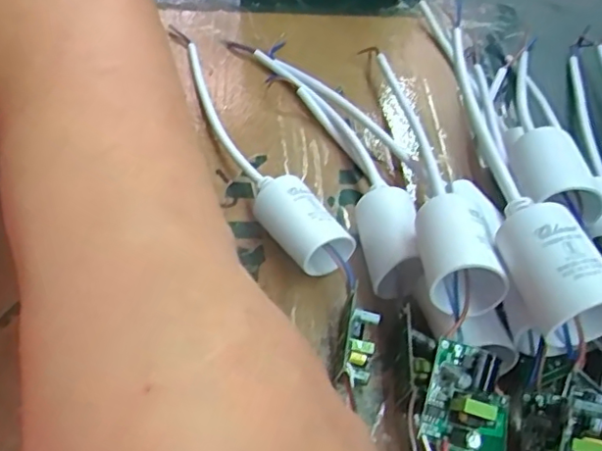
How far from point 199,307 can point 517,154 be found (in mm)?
194

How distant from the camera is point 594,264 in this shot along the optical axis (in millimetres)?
192

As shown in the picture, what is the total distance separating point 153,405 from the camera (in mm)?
128

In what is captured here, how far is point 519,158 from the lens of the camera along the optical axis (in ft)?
0.918

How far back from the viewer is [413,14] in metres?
0.411

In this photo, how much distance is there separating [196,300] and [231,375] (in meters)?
0.019

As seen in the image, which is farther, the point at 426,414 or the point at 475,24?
the point at 475,24

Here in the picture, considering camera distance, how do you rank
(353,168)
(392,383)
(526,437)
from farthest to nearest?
1. (353,168)
2. (392,383)
3. (526,437)

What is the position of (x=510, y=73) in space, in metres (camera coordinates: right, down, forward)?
(0.129, -0.094, 0.369)

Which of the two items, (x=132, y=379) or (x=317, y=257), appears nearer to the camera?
(x=132, y=379)

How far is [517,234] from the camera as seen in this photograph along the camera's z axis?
206 millimetres

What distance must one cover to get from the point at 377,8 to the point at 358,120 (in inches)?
5.31

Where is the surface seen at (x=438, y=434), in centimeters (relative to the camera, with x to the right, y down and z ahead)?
(4.7, 7.1, 20.4)

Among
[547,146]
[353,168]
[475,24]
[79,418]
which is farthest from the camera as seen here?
[475,24]

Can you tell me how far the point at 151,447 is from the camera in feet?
0.412

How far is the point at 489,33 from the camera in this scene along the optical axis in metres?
0.401

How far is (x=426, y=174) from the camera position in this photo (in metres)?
0.300

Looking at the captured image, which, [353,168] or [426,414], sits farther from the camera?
[353,168]

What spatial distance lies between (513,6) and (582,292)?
1.058 ft

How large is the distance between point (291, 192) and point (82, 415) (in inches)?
6.18

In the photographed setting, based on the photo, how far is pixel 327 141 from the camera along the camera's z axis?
0.327m

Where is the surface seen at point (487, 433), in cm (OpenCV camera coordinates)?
(6.6, 7.4, 21.1)
